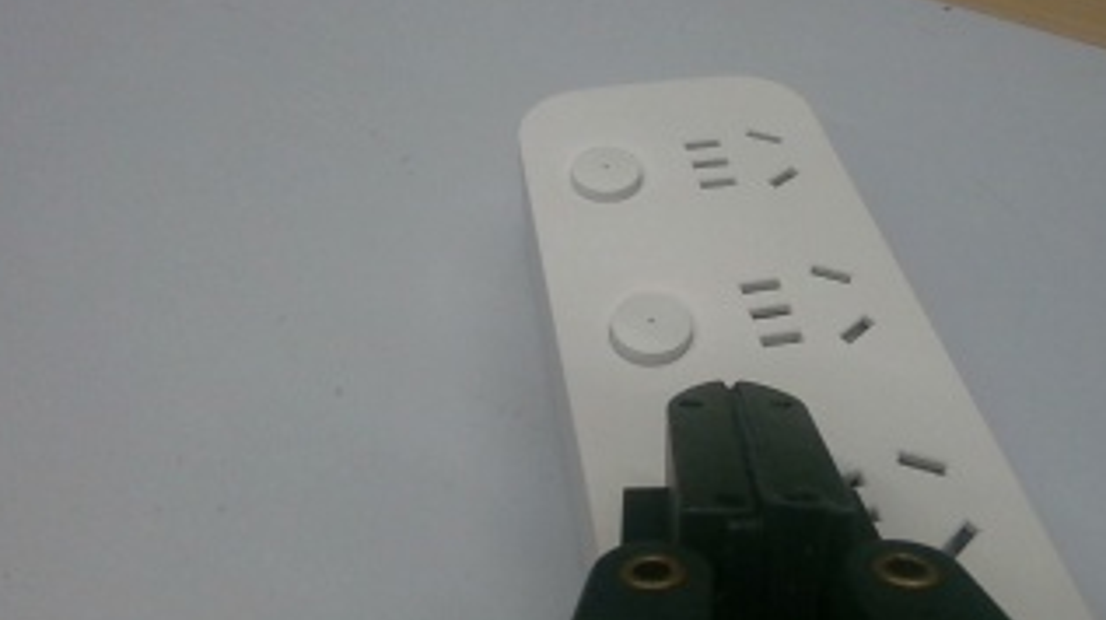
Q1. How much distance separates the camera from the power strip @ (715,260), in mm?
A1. 143 millimetres

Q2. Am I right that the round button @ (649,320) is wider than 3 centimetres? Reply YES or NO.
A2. NO

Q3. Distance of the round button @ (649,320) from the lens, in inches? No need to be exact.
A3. 5 inches

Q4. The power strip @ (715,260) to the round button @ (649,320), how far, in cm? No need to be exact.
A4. 2 centimetres

